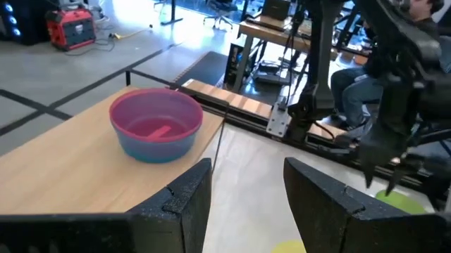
(1) How far must you still advance to be level with the magenta bowl located at [156, 126]?
Solution: around 22.7 centimetres
(2) Which way, and how far, should the hand shift sideways to be centered on the magenta bowl located at [156, 126]?
Solution: 11.7 centimetres to the left
